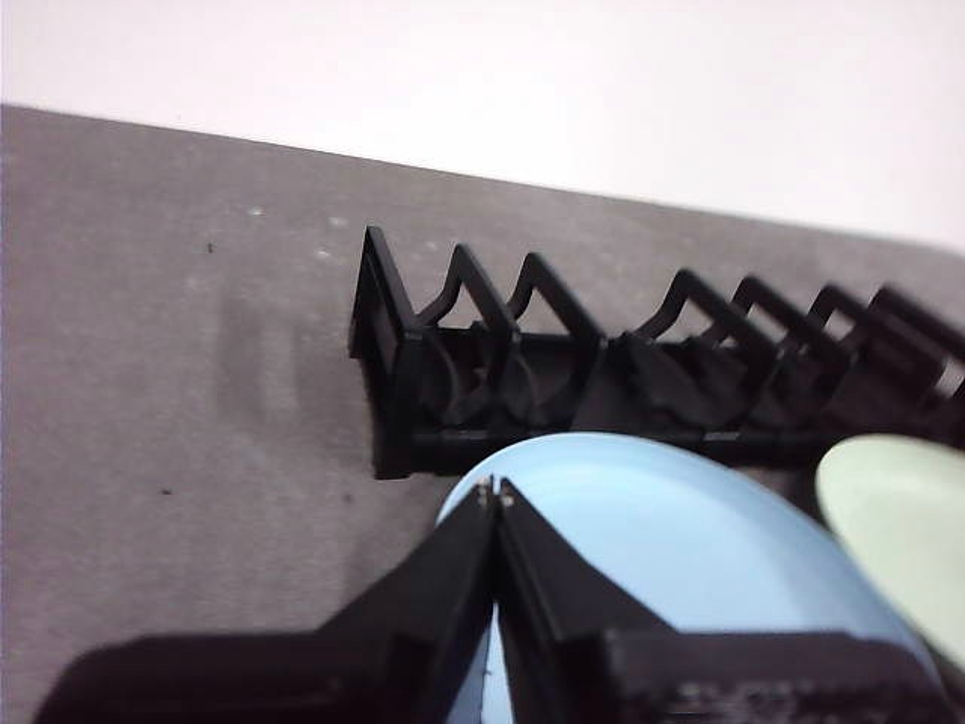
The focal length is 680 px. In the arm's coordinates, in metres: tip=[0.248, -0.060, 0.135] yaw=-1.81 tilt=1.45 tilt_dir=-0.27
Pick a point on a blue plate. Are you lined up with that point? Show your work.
Blue plate: pixel (679, 528)
Where the gripper would land if lowered straight down: below the picture
Offset right in the picture ≈ 0.124 m
Offset up in the picture ≈ 0.159 m
Picture right, in the arm's axes = (cos(yaw), sin(yaw)) = (cos(-1.81), sin(-1.81)) = (-0.237, -0.972)
Picture up, in the arm's axes = (-sin(yaw), cos(yaw)) = (0.972, -0.237)
Move = offset right * picture right + offset up * picture up = 0.124 * (-0.237, -0.972) + 0.159 * (0.972, -0.237) = (0.125, -0.158) m
Target = tip + move = (0.248, -0.060) + (0.125, -0.158) = (0.373, -0.218) m
Length of the move = sqrt(0.125^2 + (-0.158)^2) = 0.201 m
Lined up (within 0.02 m)? 0.201 >= 0.02, so no
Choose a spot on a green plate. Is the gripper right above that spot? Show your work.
Green plate: pixel (905, 522)
Where the gripper would land if lowered straight down: below the picture
Offset right in the picture ≈ 0.270 m
Offset up in the picture ≈ 0.201 m
Picture right, in the arm's axes = (cos(yaw), sin(yaw)) = (cos(-1.81), sin(-1.81)) = (-0.237, -0.972)
Picture up, in the arm's axes = (-sin(yaw), cos(yaw)) = (0.972, -0.237)
Move = offset right * picture right + offset up * picture up = 0.270 * (-0.237, -0.972) + 0.201 * (0.972, -0.237) = (0.131, -0.310) m
Target = tip + move = (0.248, -0.060) + (0.131, -0.310) = (0.379, -0.370) m
Length of the move = sqrt(0.131^2 + (-0.310)^2) = 0.337 m
Lined up (within 0.02 m)? 0.337 >= 0.02, so no
